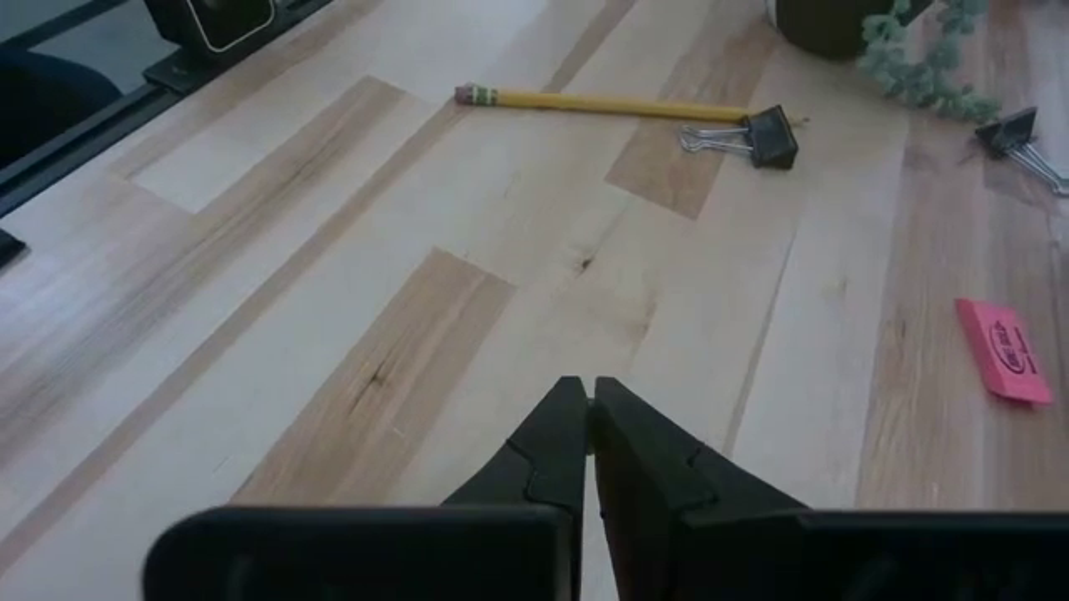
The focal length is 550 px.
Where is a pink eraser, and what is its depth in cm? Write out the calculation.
Position in the image: (1003, 349)
Edge pixels: (981, 301), (1023, 403)
Apparent size = sqrt((1023 - 981)**2 + (403 - 301)**2) = 110 px
True size ~ 4.6 cm
Depth = focal length * true size / apparent size = 550 * 4.6 / 110 = 23.0 cm
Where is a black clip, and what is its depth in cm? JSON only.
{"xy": [755, 134], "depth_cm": 27.5}
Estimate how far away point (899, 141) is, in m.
0.302
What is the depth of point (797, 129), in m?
0.295
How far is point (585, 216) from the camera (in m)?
0.239
